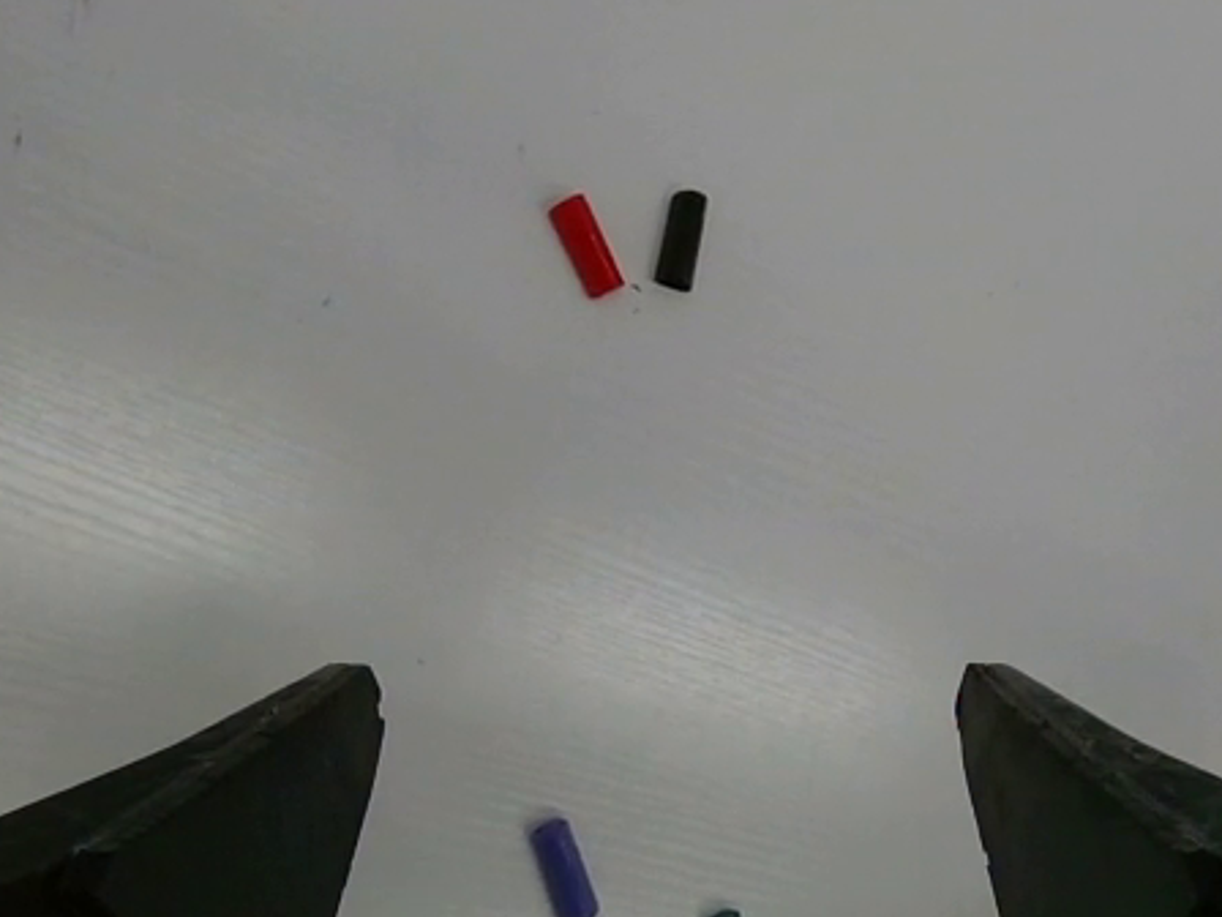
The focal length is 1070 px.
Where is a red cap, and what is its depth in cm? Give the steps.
Pixel: (587, 241)
Opposite edges: (563, 200), (609, 293)
Span in pixels = √((609 - 563)² + (293 - 200)²) = 104 px
Actual span ≈ 3.1 cm
Depth = focal length × actual span / span in pixels = 1070 × 3.1 / 104 = 31.9 cm
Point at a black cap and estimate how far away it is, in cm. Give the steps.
Pixel: (680, 236)
Opposite edges: (672, 286), (690, 192)
Span in pixels = √((690 - 672)² + (286 - 192)²) = 96 px
Actual span ≈ 3.1 cm
Depth = focal length × actual span / span in pixels = 1070 × 3.1 / 96 = 34.6 cm
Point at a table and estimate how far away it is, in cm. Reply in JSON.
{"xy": [241, 525], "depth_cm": 28.8}
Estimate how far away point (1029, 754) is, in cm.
11.8
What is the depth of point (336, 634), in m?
0.30
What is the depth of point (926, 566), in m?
0.39
